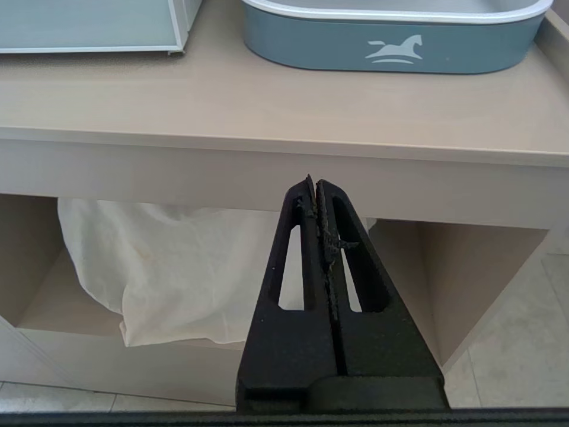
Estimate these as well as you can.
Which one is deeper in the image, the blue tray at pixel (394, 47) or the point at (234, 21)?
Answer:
The point at (234, 21)
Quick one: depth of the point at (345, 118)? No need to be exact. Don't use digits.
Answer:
Three hundred fifty-six millimetres
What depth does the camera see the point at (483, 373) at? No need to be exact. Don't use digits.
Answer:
One thousand seventy-one millimetres
